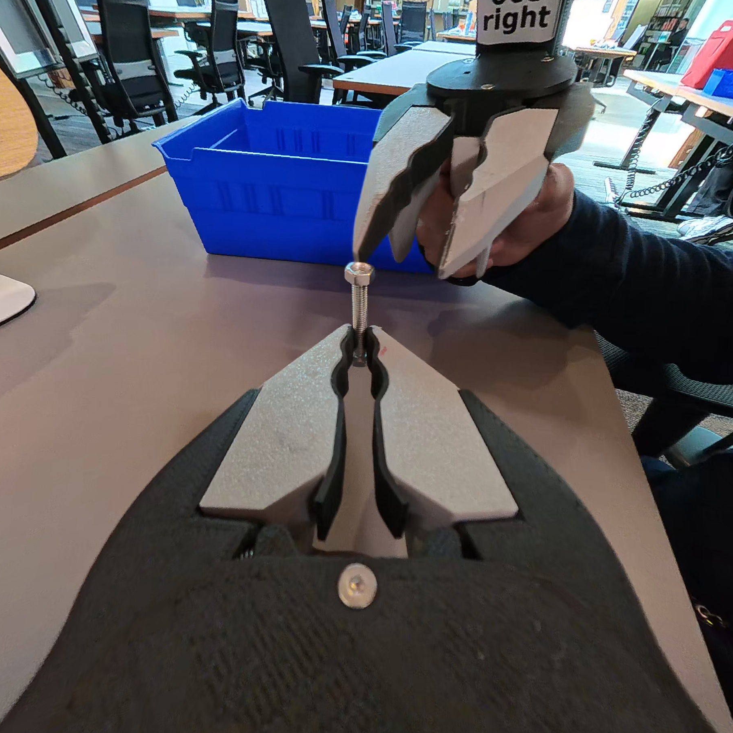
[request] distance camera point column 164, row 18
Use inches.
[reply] 103.8 inches
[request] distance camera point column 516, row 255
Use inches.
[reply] 9.4 inches
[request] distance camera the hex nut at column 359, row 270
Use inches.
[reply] 4.7 inches
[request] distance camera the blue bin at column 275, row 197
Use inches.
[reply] 11.2 inches
